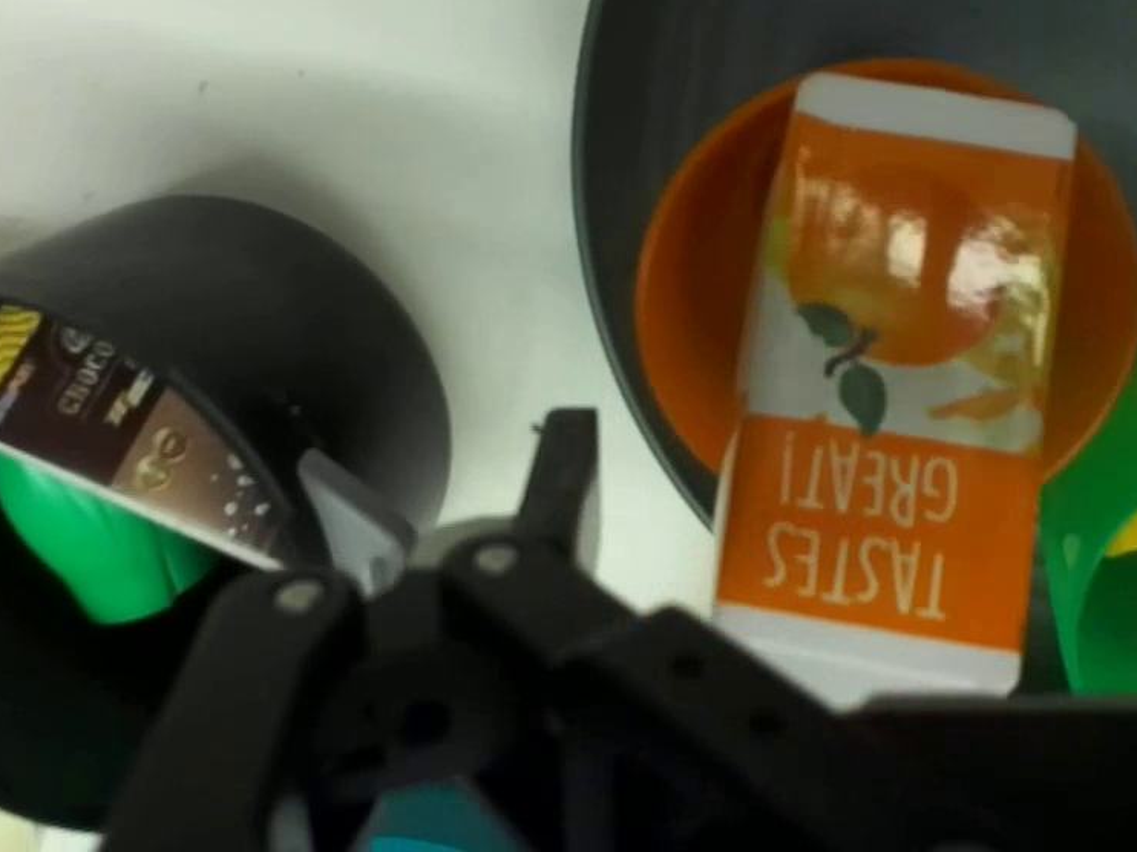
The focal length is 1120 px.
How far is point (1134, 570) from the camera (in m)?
0.241
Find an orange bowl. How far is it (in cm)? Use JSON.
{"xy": [707, 229], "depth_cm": 18.4}
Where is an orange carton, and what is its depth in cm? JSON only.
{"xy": [883, 471], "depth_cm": 14.9}
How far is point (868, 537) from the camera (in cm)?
14.8
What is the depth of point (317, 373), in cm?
21.1
